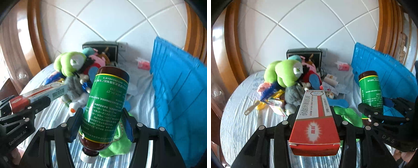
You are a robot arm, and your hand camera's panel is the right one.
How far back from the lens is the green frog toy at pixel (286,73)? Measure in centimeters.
The camera is 31.1 cm from the green frog toy at pixel (286,73).

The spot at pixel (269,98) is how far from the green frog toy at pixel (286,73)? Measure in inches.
About 5.5 in apart.

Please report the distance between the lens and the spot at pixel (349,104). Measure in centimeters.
Around 40.7 cm.

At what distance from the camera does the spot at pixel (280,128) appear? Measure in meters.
I'd estimate 0.068 m.

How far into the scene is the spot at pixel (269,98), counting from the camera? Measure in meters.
Looks like 0.319 m.

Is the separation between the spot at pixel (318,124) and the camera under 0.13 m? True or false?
True.

